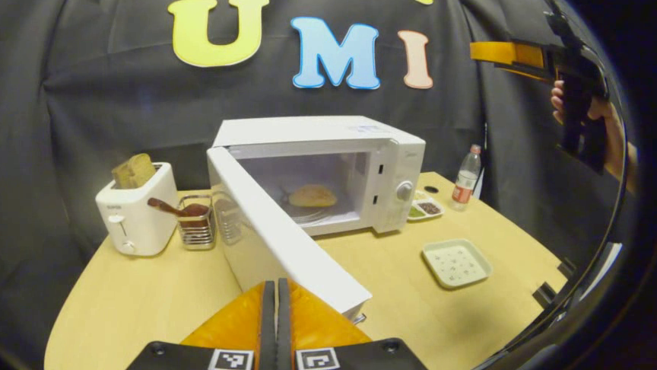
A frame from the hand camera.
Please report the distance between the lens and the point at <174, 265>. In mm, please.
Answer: Estimated at 416mm.
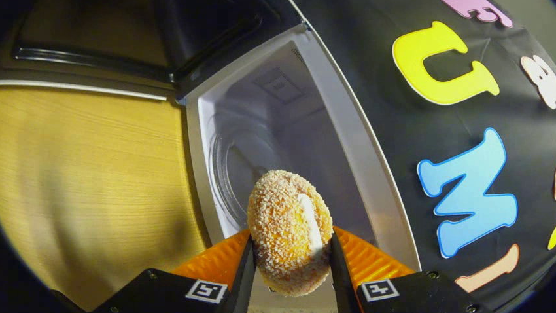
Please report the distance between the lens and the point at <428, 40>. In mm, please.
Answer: Estimated at 402mm.
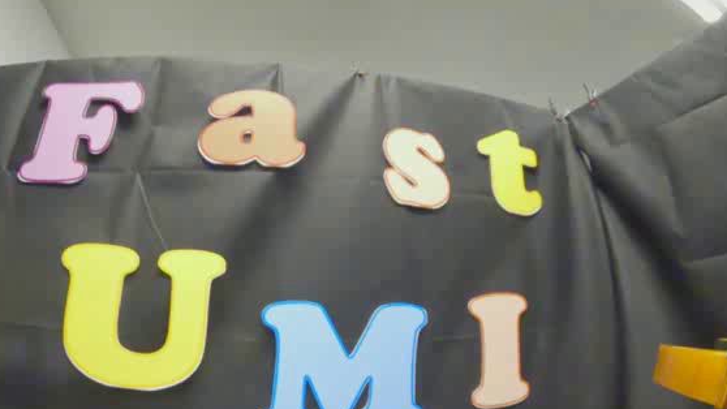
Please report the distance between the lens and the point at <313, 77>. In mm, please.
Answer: Estimated at 1181mm.
